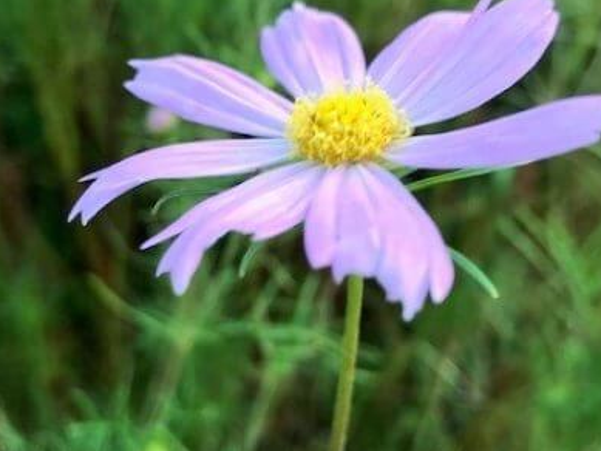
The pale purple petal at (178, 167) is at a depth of 24.1 centimetres.
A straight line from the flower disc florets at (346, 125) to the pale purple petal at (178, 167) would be 2.4 centimetres long.
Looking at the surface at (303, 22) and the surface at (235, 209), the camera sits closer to the surface at (235, 209).
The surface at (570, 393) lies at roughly 33.5 centimetres from the camera.
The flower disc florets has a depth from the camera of 25.1 centimetres.
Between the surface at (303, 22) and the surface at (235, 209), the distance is 6.6 centimetres.
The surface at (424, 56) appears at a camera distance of 27.2 centimetres.
